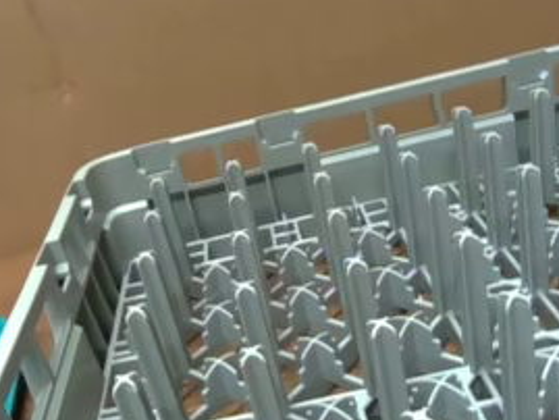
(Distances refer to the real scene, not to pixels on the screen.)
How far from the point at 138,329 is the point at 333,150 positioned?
0.804 feet

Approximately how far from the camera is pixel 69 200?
44.1 centimetres

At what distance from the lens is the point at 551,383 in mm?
320

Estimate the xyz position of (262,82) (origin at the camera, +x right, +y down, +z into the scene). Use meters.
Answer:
(-0.015, -0.111, 0.586)

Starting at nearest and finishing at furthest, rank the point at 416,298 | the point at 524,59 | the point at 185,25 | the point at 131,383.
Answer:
the point at 131,383 < the point at 416,298 < the point at 524,59 < the point at 185,25

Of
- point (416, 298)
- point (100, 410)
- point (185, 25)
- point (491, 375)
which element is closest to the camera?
point (491, 375)

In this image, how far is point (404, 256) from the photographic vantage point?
48.0cm

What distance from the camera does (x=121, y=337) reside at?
43.2 cm

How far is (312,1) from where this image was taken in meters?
0.560

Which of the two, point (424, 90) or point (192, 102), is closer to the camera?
point (424, 90)

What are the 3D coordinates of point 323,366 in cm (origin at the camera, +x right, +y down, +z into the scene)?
(2.4, 8.7, 37.5)

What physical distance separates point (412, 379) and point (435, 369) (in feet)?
0.060

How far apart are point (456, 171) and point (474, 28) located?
13.7cm

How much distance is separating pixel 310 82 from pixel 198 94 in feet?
0.322

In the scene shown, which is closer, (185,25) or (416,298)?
(416,298)

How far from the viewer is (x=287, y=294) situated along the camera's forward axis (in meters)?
0.452

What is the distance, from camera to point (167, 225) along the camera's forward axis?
1.636 ft

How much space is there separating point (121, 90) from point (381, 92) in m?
0.229

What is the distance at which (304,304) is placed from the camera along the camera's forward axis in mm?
422

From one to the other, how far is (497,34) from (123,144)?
338 mm

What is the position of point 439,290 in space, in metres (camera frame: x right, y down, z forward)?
(0.093, 0.047, 0.399)

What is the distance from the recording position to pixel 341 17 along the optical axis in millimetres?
567

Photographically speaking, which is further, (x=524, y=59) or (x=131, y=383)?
(x=524, y=59)
